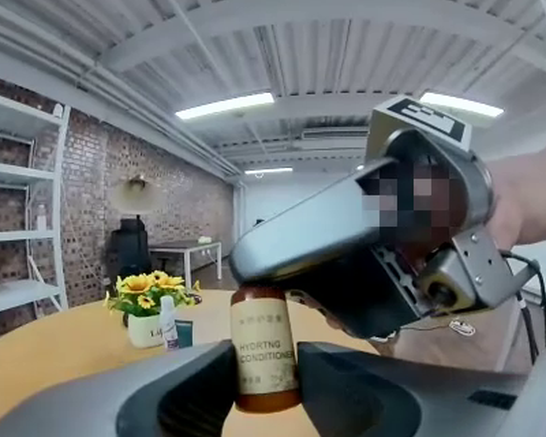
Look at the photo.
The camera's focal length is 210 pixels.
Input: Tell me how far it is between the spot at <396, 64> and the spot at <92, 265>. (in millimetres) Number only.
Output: 4488
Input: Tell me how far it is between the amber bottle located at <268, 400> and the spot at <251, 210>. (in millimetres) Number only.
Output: 5760
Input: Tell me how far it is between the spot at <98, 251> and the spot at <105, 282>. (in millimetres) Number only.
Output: 394
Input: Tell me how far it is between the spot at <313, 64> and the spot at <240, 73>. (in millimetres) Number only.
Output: 943
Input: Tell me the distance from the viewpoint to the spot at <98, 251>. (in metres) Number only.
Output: 2.000
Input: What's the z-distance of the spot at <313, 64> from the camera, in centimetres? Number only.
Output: 231.7
